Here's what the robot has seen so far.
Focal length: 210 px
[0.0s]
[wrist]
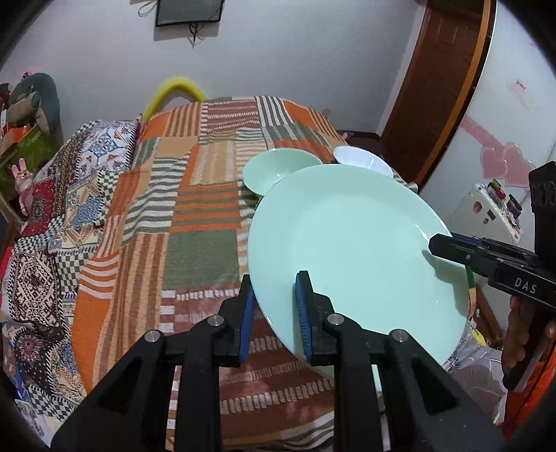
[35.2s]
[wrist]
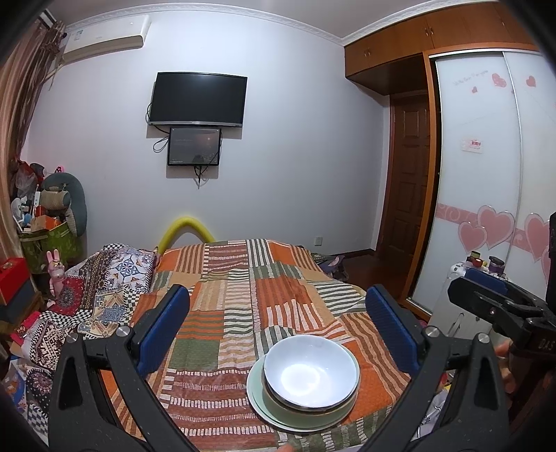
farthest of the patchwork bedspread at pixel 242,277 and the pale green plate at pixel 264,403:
patchwork bedspread
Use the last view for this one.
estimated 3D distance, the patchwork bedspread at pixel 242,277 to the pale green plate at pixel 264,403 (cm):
53
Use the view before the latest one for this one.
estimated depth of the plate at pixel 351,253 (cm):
14
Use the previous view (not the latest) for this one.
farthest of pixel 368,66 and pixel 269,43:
pixel 368,66
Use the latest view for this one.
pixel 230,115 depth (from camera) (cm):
144
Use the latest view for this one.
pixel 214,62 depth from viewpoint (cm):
130
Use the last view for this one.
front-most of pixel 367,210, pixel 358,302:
pixel 358,302
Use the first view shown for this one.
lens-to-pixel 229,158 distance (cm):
46
